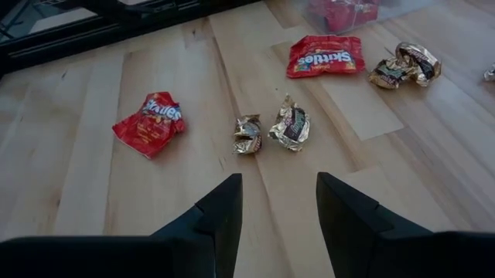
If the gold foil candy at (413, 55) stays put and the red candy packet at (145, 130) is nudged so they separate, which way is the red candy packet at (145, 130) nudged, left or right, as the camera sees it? left
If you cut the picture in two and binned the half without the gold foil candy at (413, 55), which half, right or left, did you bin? left
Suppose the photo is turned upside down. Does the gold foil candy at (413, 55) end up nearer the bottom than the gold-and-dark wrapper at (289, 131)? yes
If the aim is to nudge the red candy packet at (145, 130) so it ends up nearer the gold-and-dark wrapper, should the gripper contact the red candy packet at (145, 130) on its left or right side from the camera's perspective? left
